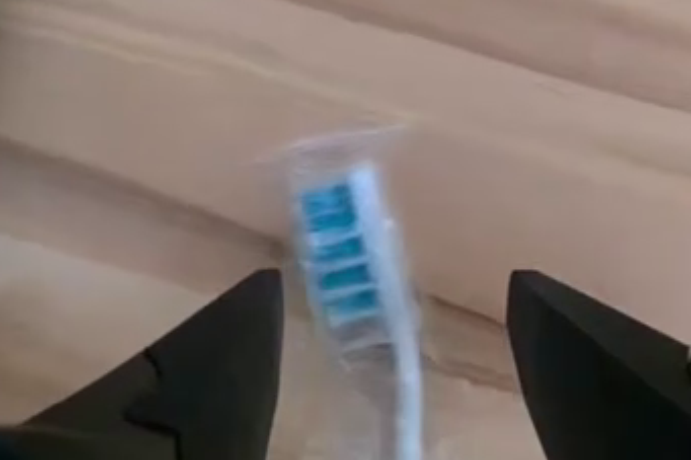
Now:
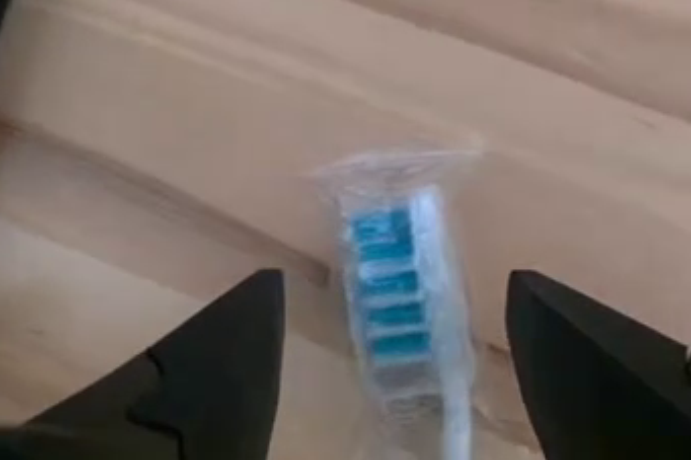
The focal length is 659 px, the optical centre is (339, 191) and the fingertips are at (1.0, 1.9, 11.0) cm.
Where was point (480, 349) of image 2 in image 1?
[423, 299]
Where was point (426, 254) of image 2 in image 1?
[368, 219]
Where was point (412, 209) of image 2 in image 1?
[352, 182]
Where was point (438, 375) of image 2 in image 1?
[387, 326]
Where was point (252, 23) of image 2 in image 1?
[196, 26]
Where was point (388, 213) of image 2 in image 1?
[331, 188]
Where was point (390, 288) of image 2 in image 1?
[339, 254]
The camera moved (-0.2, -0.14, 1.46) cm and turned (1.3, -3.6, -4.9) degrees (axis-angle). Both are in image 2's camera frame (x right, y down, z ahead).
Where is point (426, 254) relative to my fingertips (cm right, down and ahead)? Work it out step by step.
Match in image 1: (368, 219)
Lens distortion: small
Without the rotation = (368, 219) rotated by (-1.3, 3.6, 4.9) degrees = (407, 238)
Shift in x = 407 - 426 = -19 px
Pixels from centre = 407 - 339 = 68 px
Depth = (focal length · move right - pixels from centre · move ahead) / shift = (659 · (-0.2) - 68 · 1.46) / (-19) = (-131.8 - 99.28) / (-19) = -231.08 / (-19) = 12.2 cm
Right of the camera = (x - centre x) · depth / focal length = (426 - 339) · 12.2 / 659 = 1.6 cm
Down from the camera = (y - centre y) · depth / focal length = (254 - 191) · 12.2 / 659 = 1.2 cm
Offset = (right, down, depth) - fingertips = (1.6, 1.2, 12.2) - (1.0, 1.9, 11.0) = (0.6, -0.7, 1.2) cm
Between the fingers? maybe
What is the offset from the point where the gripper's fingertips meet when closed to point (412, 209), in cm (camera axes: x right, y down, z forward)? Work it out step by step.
Match in image 1: (352, 182)
Lens distortion: small
Without the rotation = (352, 182) rotated by (-1.3, 3.6, 4.9) degrees = (394, 200)
Shift in x = 394 - 412 = -18 px
Pixels from centre = 394 - 339 = 55 px
Depth = (focal length · move right - pixels from centre · move ahead) / shift = (659 · (-0.2) - 55 · 1.46) / (-18) = (-131.8 - 80.3) / (-18) = -212.1 / (-18) = 11.8 cm
Right of the camera = (x - centre x) · depth / focal length = (412 - 339) · 11.8 / 659 = 1.3 cm
Down from the camera = (y - centre y) · depth / focal length = (209 - 191) · 11.8 / 659 = 0.3 cm
Offset = (right, down, depth) - fingertips = (1.3, 0.3, 11.8) - (1.0, 1.9, 11.0) = (0.3, -1.6, 0.8) cm
Between the fingers? maybe
